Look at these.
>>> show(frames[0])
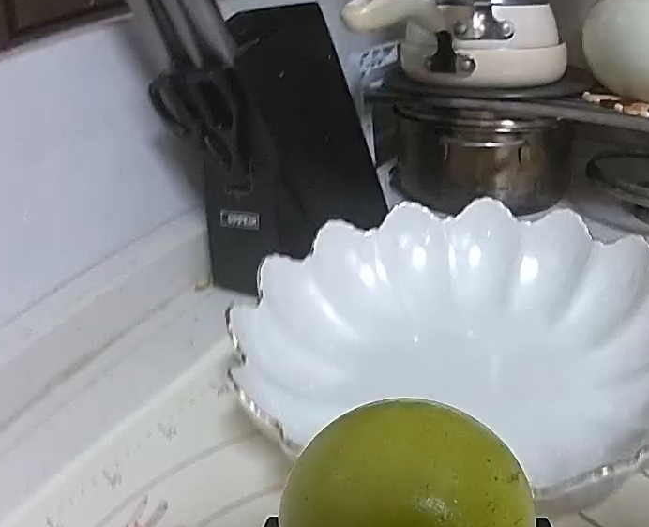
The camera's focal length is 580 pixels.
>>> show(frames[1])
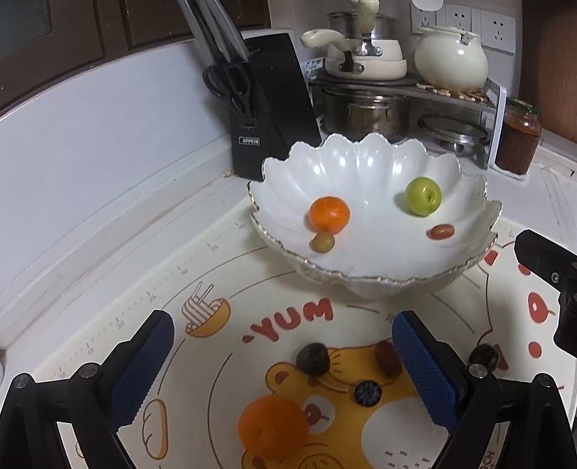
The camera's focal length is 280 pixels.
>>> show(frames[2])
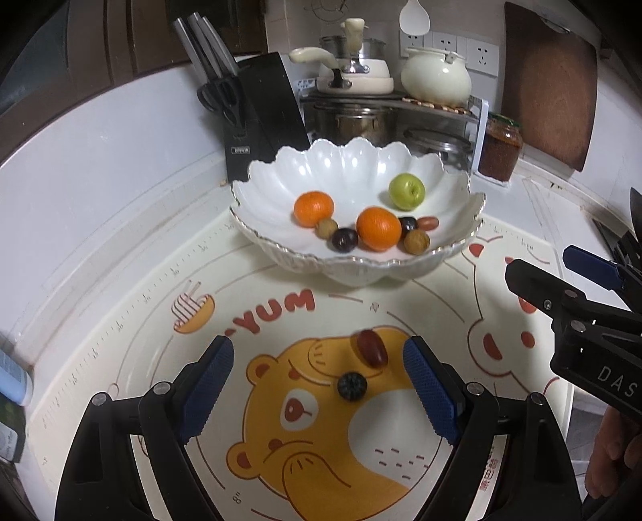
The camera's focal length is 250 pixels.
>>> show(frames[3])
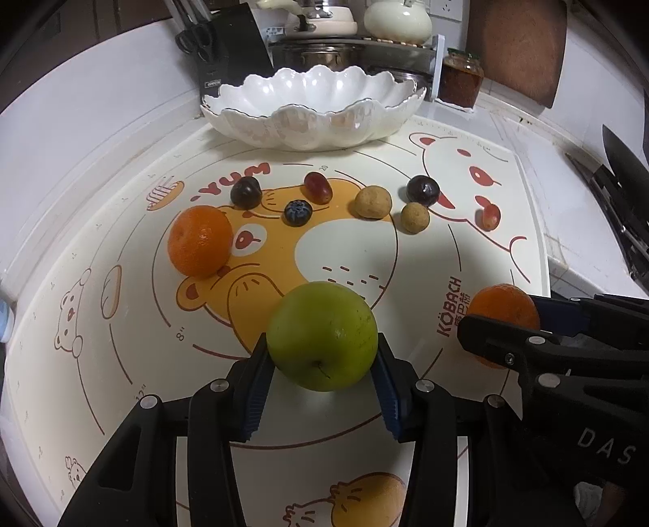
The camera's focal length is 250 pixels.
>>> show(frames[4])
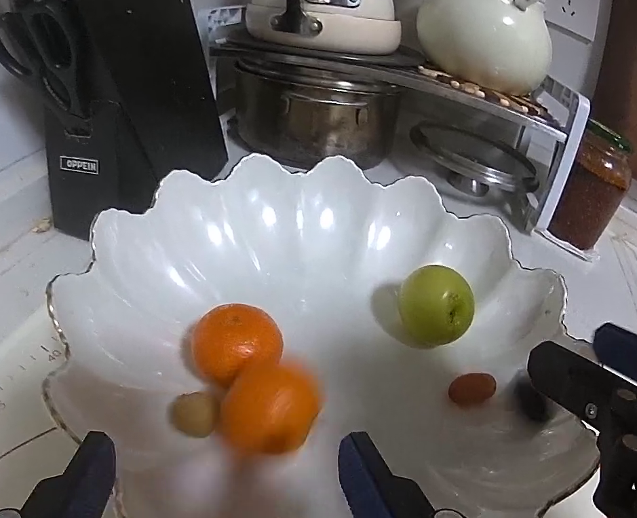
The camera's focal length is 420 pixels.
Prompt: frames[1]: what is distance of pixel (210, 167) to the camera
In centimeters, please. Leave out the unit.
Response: 45.8

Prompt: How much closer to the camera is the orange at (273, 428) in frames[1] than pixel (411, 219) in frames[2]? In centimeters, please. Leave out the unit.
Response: 10.7

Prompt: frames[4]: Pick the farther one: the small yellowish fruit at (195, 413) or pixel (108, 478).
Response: small yellowish fruit at (195, 413)

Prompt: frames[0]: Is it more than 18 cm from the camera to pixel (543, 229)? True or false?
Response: True.

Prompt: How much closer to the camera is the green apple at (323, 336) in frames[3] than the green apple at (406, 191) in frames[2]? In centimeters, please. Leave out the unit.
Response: 19.2

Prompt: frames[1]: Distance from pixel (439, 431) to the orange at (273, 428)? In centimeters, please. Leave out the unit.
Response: 12.9

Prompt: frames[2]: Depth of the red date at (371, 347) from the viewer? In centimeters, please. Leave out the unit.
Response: 17.4

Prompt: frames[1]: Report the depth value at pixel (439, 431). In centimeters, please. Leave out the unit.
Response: 14.9

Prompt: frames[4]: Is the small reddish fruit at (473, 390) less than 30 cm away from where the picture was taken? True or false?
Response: True.

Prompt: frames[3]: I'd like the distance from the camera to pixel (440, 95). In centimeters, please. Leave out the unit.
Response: 42.0

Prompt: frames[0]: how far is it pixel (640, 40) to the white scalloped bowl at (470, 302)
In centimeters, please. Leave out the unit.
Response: 30.8

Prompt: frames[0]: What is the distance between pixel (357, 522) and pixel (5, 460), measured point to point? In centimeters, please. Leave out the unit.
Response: 37.3

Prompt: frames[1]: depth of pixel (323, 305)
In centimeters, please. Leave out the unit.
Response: 25.9

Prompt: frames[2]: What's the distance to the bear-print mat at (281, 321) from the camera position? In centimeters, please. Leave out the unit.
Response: 21.4

